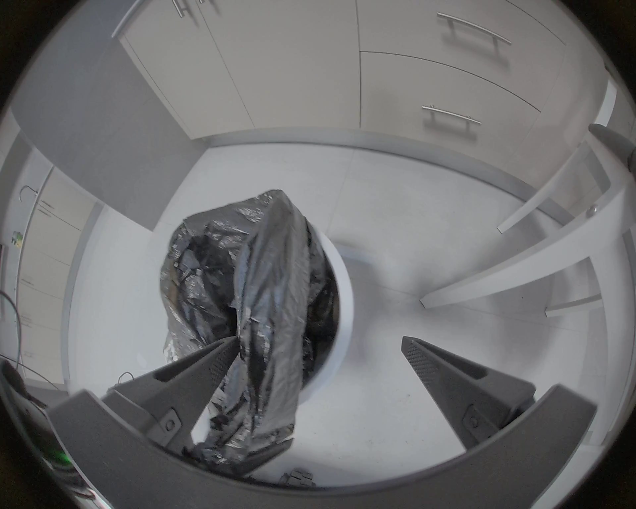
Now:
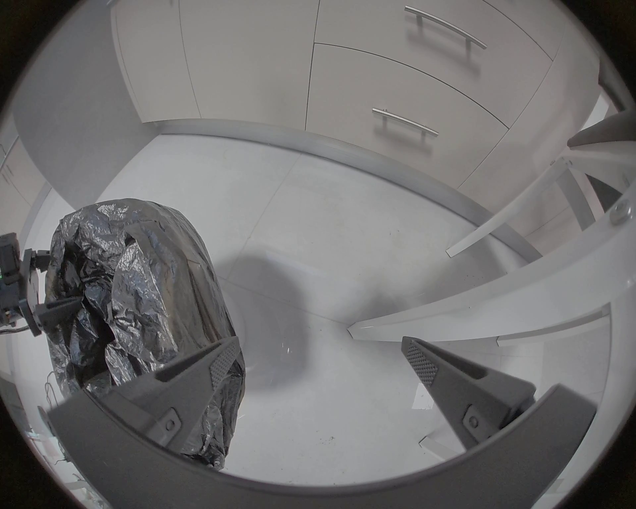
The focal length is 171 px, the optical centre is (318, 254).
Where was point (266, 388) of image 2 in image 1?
[354, 353]
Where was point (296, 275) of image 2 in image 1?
[372, 258]
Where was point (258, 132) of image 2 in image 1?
[312, 133]
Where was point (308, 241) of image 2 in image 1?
[378, 228]
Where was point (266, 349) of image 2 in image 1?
[354, 320]
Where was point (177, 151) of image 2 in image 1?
[236, 160]
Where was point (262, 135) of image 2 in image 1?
[316, 136]
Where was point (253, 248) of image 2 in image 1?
[333, 238]
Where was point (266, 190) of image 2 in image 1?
[333, 186]
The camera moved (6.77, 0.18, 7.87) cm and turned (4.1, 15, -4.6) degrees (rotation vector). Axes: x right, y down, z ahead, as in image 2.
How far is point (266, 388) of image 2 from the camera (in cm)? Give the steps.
In image 1: (354, 353)
Lens distortion: too large to triangulate
Depth by eye ≈ 25.8 cm
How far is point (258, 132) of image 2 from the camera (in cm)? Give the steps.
In image 1: (312, 133)
Lens distortion: too large to triangulate
Depth by eye ≈ 48.6 cm
